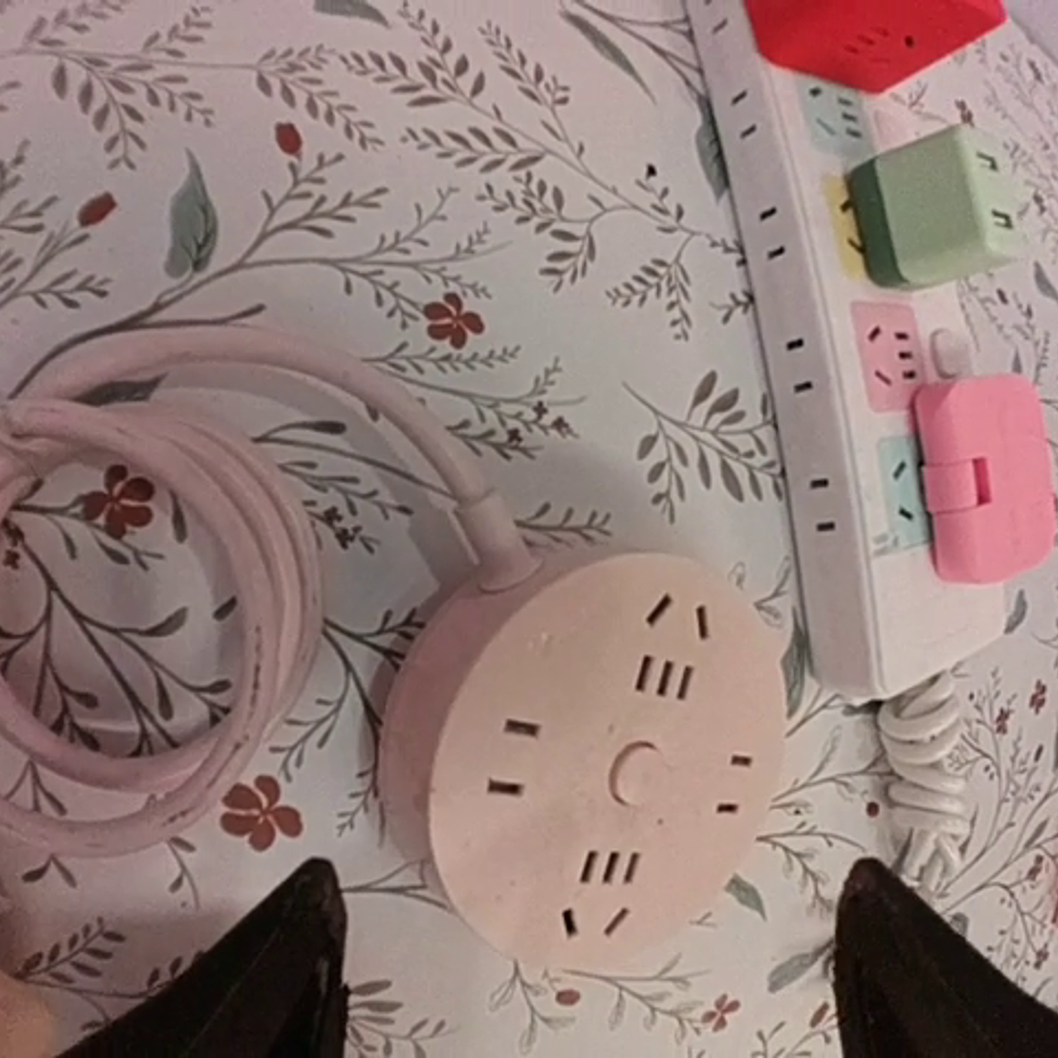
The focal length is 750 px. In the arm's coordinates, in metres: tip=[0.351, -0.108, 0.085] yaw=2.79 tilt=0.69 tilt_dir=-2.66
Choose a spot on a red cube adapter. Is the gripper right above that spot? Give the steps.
Red cube adapter: at (869, 45)
Spot straight below the gripper: (452, 793)
Gap right in the picture ≈ 0.114 m
Gap up in the picture ≈ 0.203 m
Picture right, in the arm's axes = (cos(yaw), sin(yaw)) = (cos(2.79), sin(2.79)) = (-0.939, 0.344)
Picture up, in the arm's axes = (-sin(yaw), cos(yaw)) = (-0.344, -0.939)
Move = gap right × picture right + gap up × picture up = 0.114 × (-0.939, 0.344) + 0.203 × (-0.344, -0.939) = (-0.177, -0.151) m
New position = tip + move = (0.351, -0.108) + (-0.177, -0.151) = (0.174, -0.259) m
Distance to move = √((-0.177)² + (-0.151)²) = 0.233 m
Lined up (within 0.02 m)? 0.233 ≥ 0.02, so no
